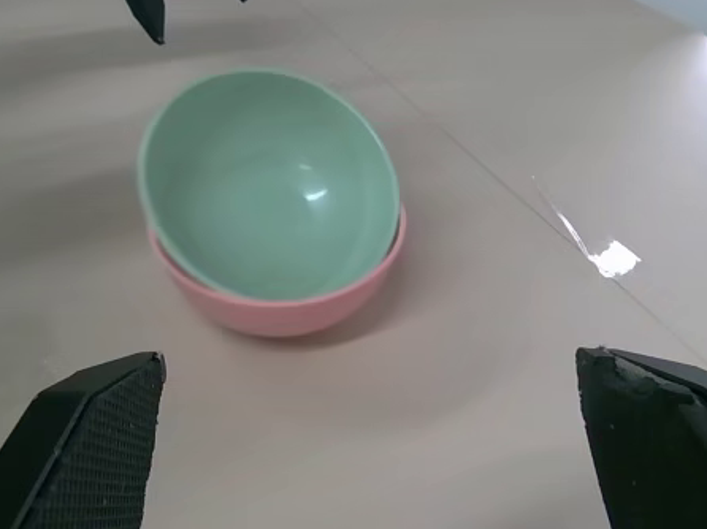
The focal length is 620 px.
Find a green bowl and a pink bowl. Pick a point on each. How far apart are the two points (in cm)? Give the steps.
Green bowl: at (268, 182), depth ≈ 36.2 cm
Pink bowl: at (244, 314), depth ≈ 29.8 cm
Difference in the image plane ≈ 7.5 cm
Depth difference = 36.2 − 29.8 = 6.4 cm
Distance = √(difference in the image plane² + depth difference²) = √(7.5² + 6.4²) = 9.9 cm
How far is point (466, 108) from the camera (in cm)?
52.6
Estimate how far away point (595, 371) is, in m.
0.09
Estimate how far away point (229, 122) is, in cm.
33.9
